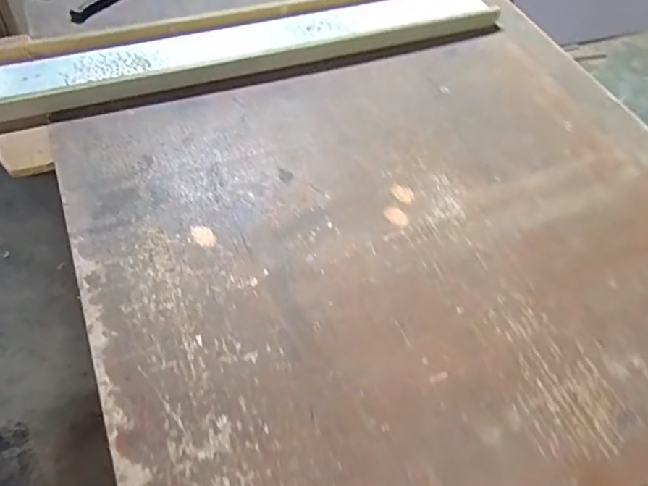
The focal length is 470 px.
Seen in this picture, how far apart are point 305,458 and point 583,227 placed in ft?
2.113

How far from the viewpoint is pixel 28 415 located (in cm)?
129.8

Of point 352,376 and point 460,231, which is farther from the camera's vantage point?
point 460,231

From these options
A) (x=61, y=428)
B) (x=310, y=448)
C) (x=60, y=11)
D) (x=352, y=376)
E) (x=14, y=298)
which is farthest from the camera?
(x=14, y=298)

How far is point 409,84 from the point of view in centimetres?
108.5

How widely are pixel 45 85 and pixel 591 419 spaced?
1.128m

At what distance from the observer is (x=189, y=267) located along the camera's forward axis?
76.7cm

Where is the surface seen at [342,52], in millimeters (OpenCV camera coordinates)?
(40, -450, 1148)

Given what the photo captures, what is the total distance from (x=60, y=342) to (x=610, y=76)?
2690 mm

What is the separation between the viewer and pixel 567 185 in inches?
37.26

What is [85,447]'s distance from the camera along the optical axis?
4.196 feet

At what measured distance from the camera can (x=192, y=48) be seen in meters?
1.031

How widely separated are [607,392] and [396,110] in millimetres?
650

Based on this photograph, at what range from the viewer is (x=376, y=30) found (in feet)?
3.895

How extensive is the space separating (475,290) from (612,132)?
54.2cm

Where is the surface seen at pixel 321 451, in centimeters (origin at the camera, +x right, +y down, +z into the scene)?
(-0.4, 28.6, 63.7)

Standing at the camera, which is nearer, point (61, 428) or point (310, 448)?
point (310, 448)

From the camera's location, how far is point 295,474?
617 millimetres

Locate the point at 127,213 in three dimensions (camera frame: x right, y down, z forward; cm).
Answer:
(-34.6, -5.2, 81.1)

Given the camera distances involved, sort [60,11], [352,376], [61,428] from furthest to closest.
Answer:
[61,428], [60,11], [352,376]

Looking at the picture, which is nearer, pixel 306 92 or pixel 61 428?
pixel 306 92

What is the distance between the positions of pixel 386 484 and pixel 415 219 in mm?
456

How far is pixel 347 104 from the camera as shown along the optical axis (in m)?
1.025
